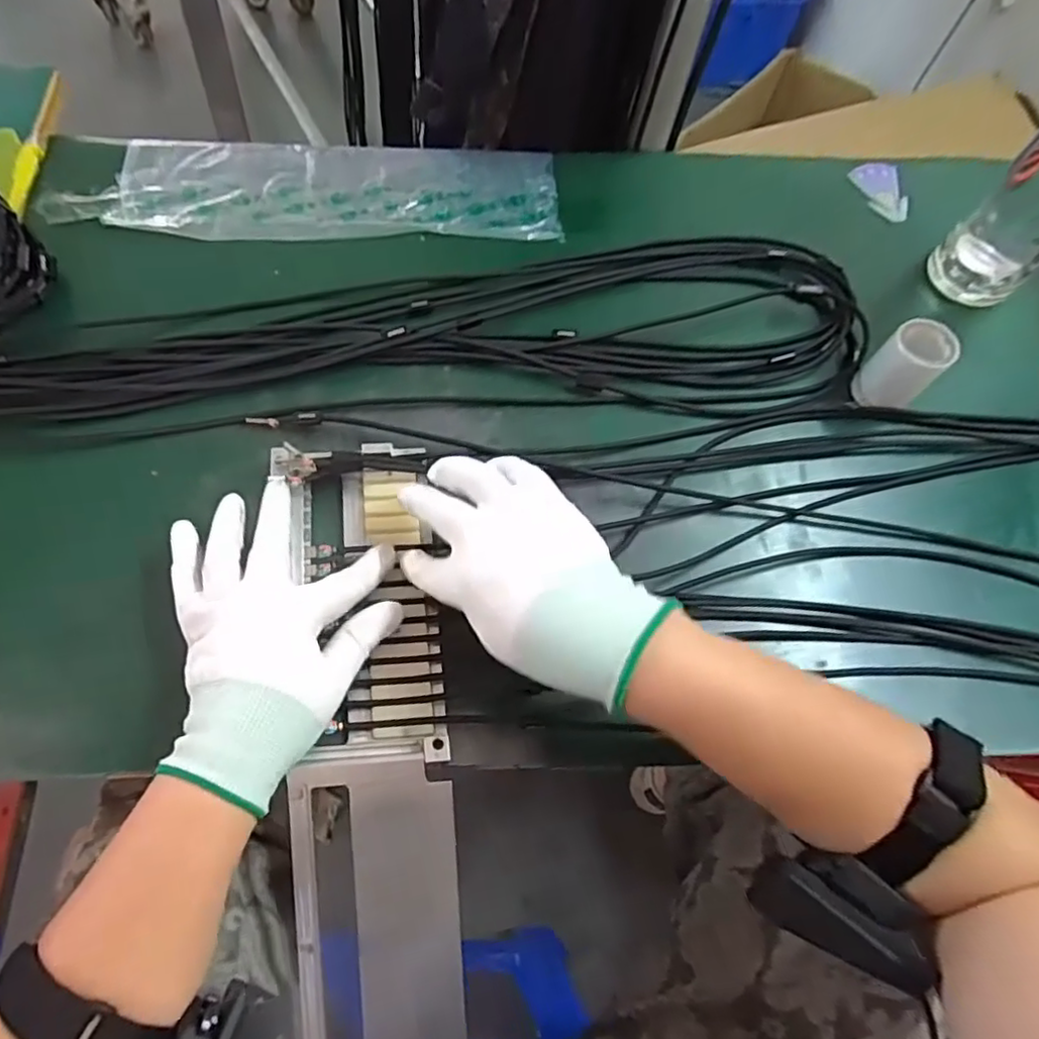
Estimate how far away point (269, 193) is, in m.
0.51
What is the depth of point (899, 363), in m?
0.44
